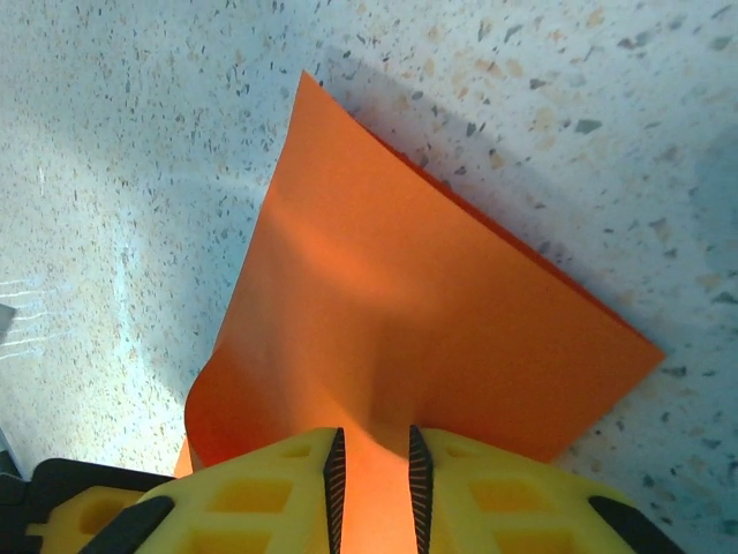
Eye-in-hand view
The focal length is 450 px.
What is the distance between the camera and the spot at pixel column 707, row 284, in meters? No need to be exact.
About 0.07 meters.
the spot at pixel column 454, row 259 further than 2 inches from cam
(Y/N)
Y.
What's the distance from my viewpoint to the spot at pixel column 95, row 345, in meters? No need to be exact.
About 0.24 meters.
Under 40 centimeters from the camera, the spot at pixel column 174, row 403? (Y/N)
Y.
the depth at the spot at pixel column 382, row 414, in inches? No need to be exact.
About 4 inches.
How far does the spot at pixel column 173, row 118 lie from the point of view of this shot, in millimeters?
About 159 millimeters.
